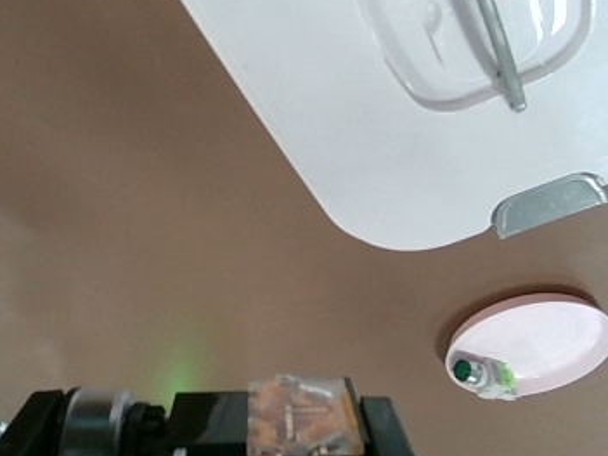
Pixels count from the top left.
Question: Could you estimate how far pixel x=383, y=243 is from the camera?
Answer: Roughly 423 millimetres from the viewpoint.

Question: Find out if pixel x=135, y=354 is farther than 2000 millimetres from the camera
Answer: No

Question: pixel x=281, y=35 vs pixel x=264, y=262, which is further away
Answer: Pixel x=264, y=262 is farther.

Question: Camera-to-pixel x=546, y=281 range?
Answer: 715 millimetres or so.

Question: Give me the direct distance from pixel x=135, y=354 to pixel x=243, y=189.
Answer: That's roughly 283 millimetres.

